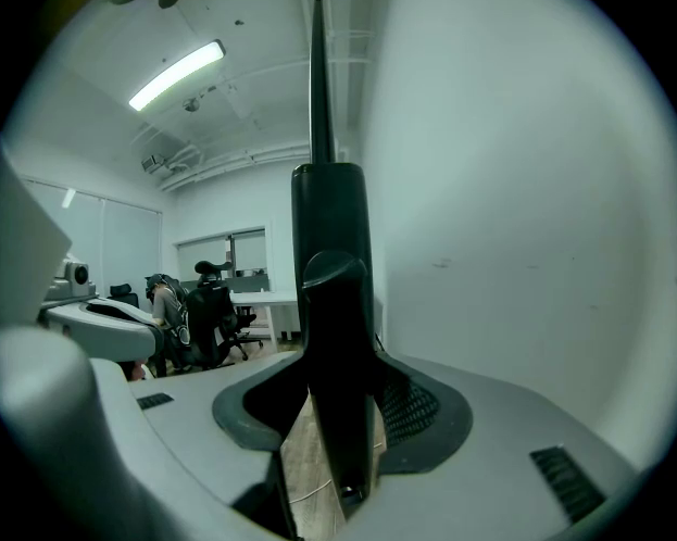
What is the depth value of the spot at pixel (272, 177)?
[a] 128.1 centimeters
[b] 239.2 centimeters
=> b
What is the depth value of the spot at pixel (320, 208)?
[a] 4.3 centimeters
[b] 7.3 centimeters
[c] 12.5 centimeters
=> b
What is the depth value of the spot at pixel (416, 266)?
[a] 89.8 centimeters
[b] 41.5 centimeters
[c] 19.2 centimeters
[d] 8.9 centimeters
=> a
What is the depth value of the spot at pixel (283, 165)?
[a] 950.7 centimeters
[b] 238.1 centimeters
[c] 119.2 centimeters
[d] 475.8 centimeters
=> b
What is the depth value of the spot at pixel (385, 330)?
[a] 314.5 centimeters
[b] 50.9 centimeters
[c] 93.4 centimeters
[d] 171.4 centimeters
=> d
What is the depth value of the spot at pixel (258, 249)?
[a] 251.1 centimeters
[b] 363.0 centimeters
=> a
